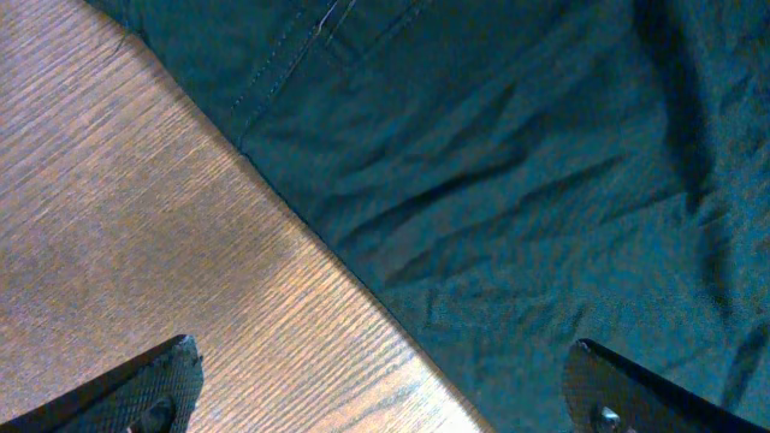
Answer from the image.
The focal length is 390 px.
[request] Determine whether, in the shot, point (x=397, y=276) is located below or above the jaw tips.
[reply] above
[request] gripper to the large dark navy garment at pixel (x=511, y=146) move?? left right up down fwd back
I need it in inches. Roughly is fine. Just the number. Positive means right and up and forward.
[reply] +3, +1, +5
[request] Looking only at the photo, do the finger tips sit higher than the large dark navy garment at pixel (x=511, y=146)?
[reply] no
